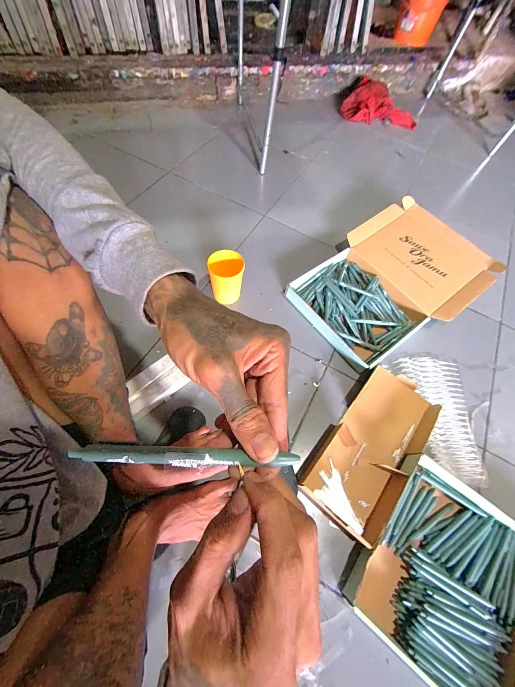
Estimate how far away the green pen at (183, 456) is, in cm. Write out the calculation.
Edges: (68, 451), (299, 462)
Physical size parallel to the image plane ≈ 14.7 cm
Apparent size = √((299 - 68)² + (462 - 451)²) = 231 px
Focal length ≈ 260 px
Distance from the camera = focal length · physical size / apparent size = 260 · 14.7 / 231 = 16.5 cm
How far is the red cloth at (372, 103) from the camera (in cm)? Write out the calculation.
Edges: (338, 111), (416, 122)
Physical size parallel to the image plane ≈ 36.9 cm
Apparent size = √((416 - 338)² + (122 - 111)²) = 79 px
Distance from the camera = focal length · physical size / apparent size = 260 · 36.9 / 79 = 121.4 cm
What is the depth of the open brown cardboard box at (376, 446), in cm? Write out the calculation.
Edges: (415, 391), (329, 519)
Physical size parallel to the image plane ≈ 34.1 cm
Apparent size = √((415 - 329)² + (519 - 391)²) = 154 px
Distance from the camera = focal length · physical size / apparent size = 260 · 34.1 / 154 = 57.6 cm
